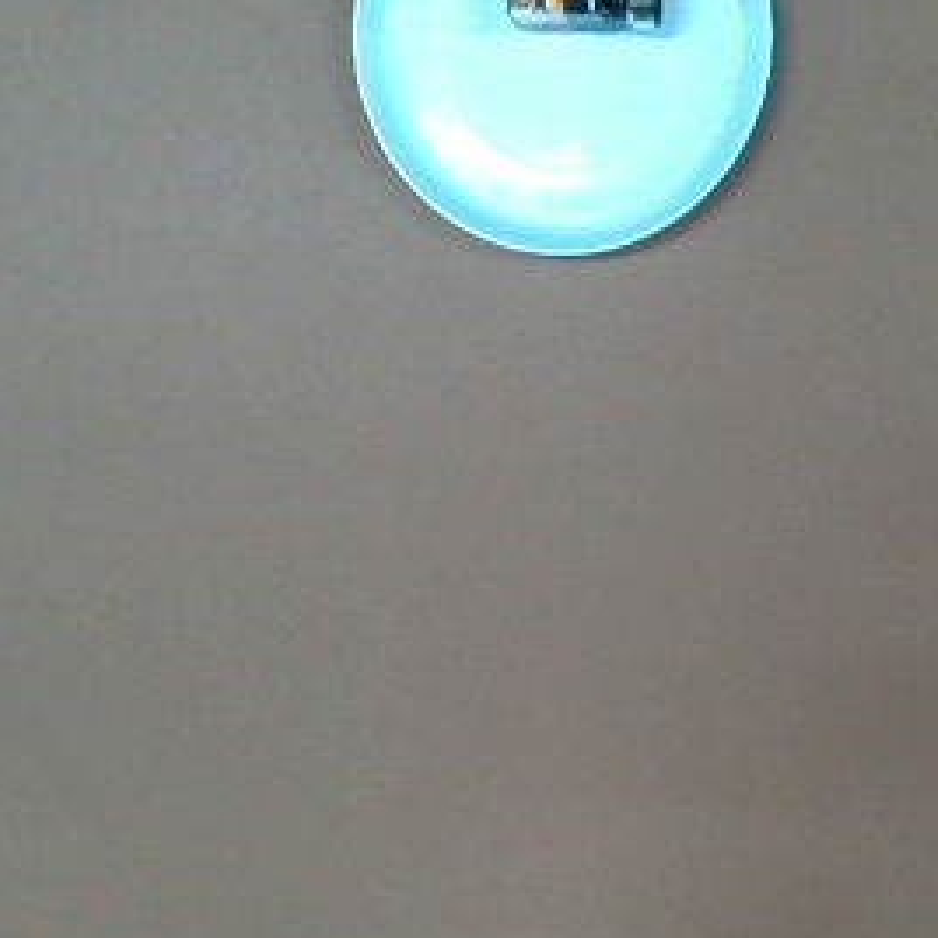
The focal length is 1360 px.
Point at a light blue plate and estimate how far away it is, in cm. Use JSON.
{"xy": [568, 145], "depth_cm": 61.3}
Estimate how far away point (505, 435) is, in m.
0.644
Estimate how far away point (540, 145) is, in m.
0.613
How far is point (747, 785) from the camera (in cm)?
67.0
